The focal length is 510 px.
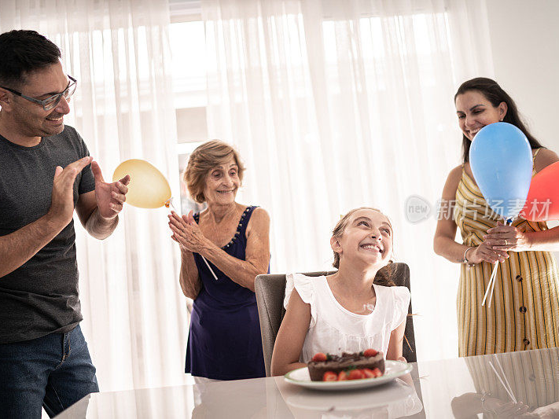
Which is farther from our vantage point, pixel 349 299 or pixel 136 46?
pixel 136 46

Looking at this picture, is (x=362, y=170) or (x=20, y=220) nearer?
(x=20, y=220)

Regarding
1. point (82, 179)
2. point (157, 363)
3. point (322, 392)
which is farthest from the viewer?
point (157, 363)

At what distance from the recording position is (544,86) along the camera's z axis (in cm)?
357

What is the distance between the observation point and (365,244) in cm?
173

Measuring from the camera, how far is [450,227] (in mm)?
2295

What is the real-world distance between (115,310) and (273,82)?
6.07ft

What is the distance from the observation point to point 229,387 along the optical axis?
1.18 m

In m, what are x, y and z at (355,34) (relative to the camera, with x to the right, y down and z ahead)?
(0.52, -1.21, 3.55)

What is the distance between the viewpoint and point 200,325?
2.13 metres

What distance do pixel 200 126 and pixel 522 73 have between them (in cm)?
227

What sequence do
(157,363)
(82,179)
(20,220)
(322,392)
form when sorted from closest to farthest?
(322,392) → (20,220) → (82,179) → (157,363)

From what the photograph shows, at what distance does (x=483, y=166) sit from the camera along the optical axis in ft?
5.90

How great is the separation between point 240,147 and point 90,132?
1.02 meters

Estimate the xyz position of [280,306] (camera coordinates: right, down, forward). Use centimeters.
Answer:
(0, 31, 165)

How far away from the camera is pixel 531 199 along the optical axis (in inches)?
73.1

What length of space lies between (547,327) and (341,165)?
1.80m

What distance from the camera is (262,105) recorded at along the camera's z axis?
3475 mm

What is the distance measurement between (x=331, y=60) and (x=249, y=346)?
2246 mm

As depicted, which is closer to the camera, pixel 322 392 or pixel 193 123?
pixel 322 392

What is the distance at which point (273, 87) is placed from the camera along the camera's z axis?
11.4ft

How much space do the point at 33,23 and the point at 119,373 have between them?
7.92 feet

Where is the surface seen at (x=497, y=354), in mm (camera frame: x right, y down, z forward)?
(565, 377, 1349)
